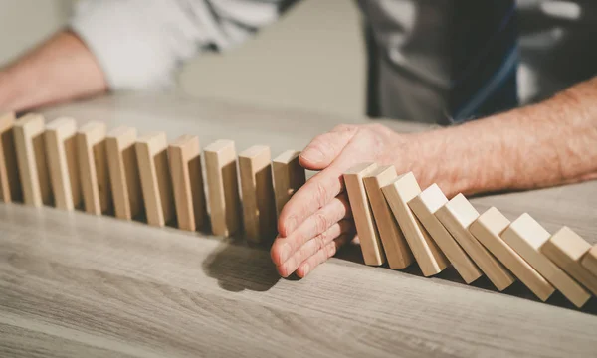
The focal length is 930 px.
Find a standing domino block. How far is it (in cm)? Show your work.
Position in the image: (413, 225)
Edge pixels: (395, 180), (435, 273)
Size in pixels = sqrt((435 - 395)^2 + (273 - 180)^2) = 101 px
Actual size ≈ 7.2 cm
Depth = focal length * actual size / size in pixels = 930 * 7.2 / 101 = 66.3 cm
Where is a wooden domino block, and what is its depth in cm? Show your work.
Position in the image: (364, 214)
Edge pixels: (354, 166), (374, 265)
Size in pixels = sqrt((374 - 354)^2 + (265 - 166)^2) = 101 px
Actual size ≈ 7.2 cm
Depth = focal length * actual size / size in pixels = 930 * 7.2 / 101 = 66.3 cm
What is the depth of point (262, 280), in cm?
67.0
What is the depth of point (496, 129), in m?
0.774
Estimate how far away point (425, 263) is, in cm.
65.9
